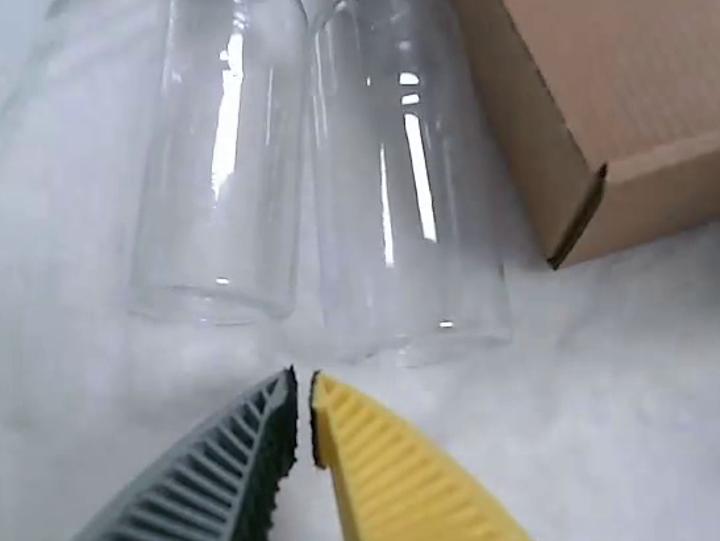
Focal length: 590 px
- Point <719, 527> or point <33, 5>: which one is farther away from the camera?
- point <33, 5>
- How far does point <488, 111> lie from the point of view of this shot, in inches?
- 7 in
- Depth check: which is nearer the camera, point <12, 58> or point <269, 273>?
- point <269, 273>
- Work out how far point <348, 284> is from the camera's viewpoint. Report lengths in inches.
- 7 in
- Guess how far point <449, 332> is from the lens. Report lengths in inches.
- 6 in
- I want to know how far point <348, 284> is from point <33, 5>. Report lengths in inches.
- 7 in
